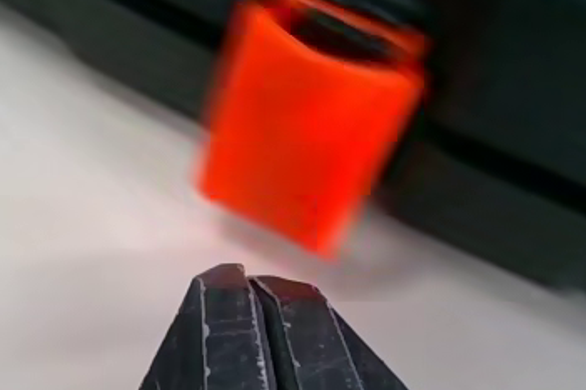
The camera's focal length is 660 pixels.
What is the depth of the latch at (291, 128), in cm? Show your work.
True size ~ 3.6 cm
Edge pixels: (247, 217), (351, 9)
Size in pixels = sqrt((351 - 247)**2 + (217 - 9)**2) = 233 px
Distance = focal length * true size / size in pixels = 660 * 3.6 / 233 = 10.2 cm
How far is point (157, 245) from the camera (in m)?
0.138
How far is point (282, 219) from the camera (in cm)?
11.0
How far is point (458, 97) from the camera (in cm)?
10.1
